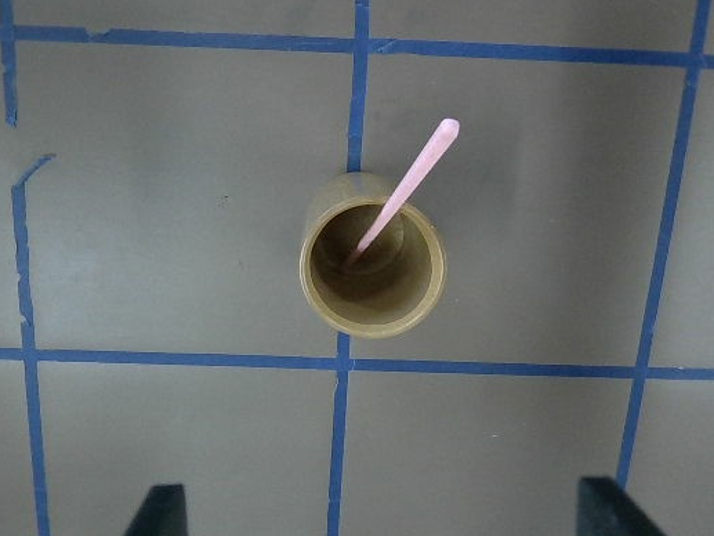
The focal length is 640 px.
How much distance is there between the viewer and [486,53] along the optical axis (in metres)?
0.45

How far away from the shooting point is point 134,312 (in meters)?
0.49

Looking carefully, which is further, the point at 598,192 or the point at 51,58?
the point at 598,192

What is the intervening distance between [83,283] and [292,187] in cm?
17.5

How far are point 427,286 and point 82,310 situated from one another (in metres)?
0.28

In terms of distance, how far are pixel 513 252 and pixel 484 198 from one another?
0.05 m

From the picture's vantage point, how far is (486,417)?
0.52 meters

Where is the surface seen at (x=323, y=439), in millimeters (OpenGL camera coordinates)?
(-27, -139, -521)

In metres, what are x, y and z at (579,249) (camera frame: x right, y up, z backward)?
(0.167, 0.014, -0.491)

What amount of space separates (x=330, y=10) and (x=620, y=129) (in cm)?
22.3

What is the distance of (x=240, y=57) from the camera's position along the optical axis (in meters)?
0.44

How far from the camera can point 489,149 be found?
0.47 metres

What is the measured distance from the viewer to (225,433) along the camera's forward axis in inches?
20.28

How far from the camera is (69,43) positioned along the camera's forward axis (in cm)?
43.4

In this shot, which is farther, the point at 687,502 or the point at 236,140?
the point at 687,502

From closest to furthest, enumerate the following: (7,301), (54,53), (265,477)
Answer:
(54,53)
(7,301)
(265,477)

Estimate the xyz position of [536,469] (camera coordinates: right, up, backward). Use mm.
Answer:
(148, -166, -539)

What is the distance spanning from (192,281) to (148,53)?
166 millimetres

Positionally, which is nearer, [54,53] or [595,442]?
[54,53]

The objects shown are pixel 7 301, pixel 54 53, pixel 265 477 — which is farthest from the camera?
pixel 265 477

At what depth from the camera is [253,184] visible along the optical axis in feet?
1.53

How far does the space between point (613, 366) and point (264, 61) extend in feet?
1.17

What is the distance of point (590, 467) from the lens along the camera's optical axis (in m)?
0.54
